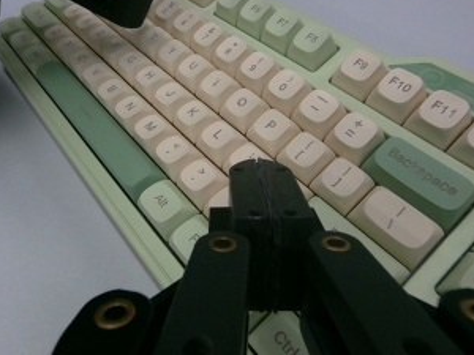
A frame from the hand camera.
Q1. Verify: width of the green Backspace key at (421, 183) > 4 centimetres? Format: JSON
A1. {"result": false}

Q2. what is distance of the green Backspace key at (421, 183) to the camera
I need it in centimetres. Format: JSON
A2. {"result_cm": 12.0}

